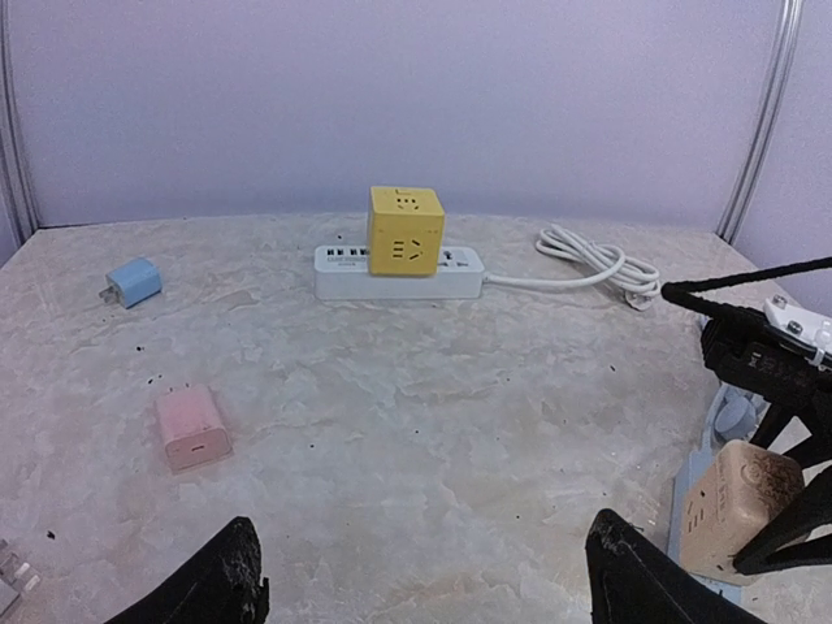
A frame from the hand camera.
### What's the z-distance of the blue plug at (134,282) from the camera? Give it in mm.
363 mm

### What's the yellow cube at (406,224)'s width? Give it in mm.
62 mm

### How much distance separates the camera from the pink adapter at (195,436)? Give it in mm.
242 mm

